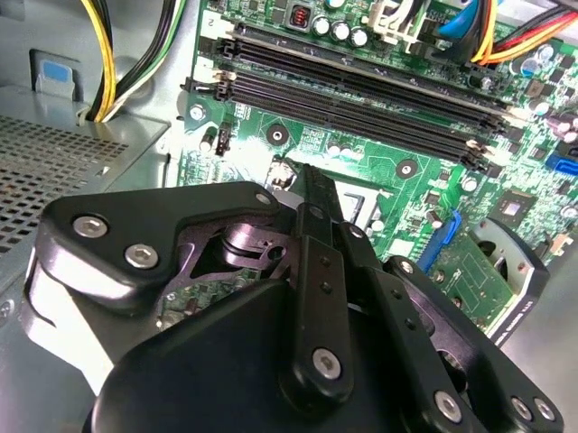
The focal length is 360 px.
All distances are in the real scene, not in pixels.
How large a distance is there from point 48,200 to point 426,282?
12.8 cm

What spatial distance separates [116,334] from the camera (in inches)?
2.61

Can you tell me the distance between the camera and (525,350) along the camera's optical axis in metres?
0.246

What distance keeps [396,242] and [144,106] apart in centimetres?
16.9

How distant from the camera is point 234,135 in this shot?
19.4cm

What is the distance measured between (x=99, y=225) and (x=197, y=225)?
2.4cm

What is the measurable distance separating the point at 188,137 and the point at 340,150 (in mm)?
84

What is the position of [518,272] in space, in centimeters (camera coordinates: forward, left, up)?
(15.8, -10.3, -2.7)

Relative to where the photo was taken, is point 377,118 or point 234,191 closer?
point 234,191

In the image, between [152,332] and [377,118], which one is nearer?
[152,332]

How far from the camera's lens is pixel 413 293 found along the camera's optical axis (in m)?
0.114

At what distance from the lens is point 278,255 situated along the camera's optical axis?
122mm

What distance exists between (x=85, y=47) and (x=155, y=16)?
4.2cm

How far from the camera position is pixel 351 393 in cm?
6.9

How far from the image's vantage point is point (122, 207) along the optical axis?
0.082m

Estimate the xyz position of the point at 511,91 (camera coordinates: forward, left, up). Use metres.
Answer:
(0.180, -0.113, 0.062)

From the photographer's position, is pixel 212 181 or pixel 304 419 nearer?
pixel 304 419

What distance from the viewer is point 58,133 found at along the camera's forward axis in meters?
0.158

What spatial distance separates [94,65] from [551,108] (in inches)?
9.41

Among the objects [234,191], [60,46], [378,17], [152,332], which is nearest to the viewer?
[152,332]

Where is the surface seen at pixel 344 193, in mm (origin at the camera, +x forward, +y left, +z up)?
(205, -32, 12)

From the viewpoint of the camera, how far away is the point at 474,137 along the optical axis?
188 millimetres

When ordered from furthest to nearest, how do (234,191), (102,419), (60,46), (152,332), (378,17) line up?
1. (60,46)
2. (378,17)
3. (234,191)
4. (152,332)
5. (102,419)
